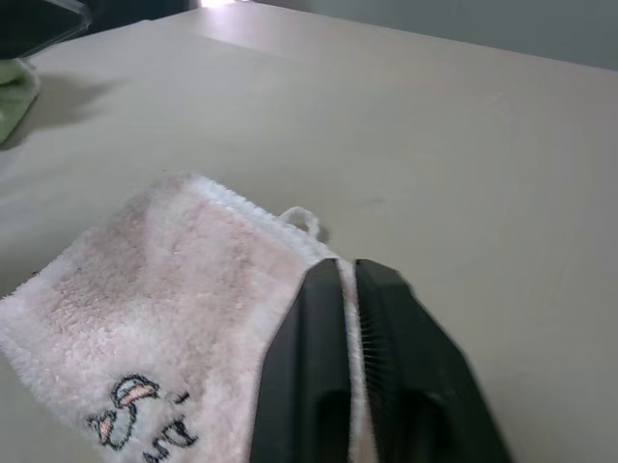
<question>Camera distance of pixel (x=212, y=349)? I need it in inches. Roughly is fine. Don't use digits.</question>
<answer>six inches</answer>
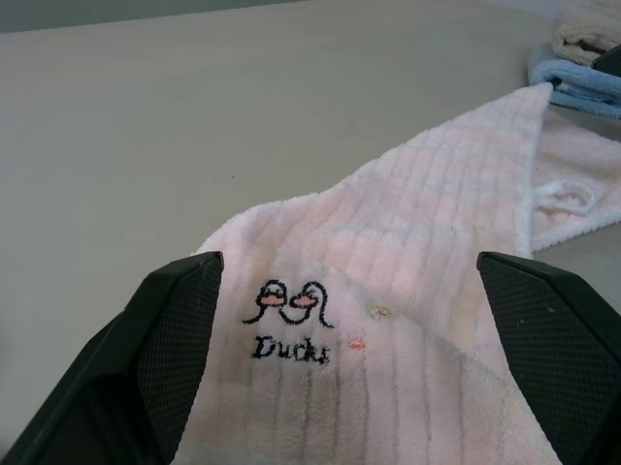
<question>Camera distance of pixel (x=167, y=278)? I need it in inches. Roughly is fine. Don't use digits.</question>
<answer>three inches</answer>
